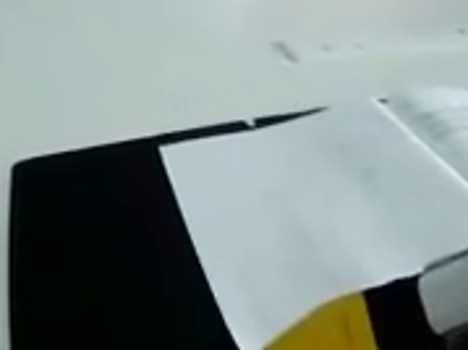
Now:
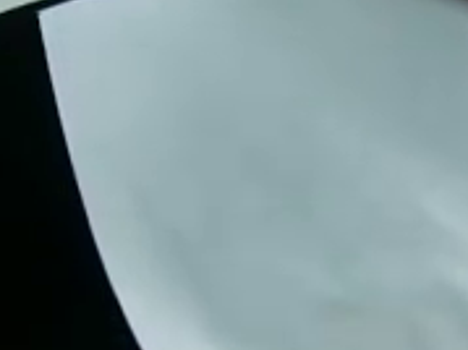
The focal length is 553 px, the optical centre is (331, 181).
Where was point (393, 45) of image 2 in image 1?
[422, 209]
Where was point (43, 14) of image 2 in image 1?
[163, 149]
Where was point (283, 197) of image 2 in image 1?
hidden
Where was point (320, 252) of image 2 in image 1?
hidden
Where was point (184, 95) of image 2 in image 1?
[279, 234]
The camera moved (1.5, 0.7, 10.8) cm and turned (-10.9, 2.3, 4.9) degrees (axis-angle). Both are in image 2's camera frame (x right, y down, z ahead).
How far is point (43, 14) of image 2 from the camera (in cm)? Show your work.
Match in image 1: (163, 149)
Lens distortion: too large to triangulate
Depth ≈ 26.1 cm
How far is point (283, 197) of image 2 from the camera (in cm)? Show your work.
Match in image 1: hidden, so can't triangulate
Depth ≈ 17.5 cm
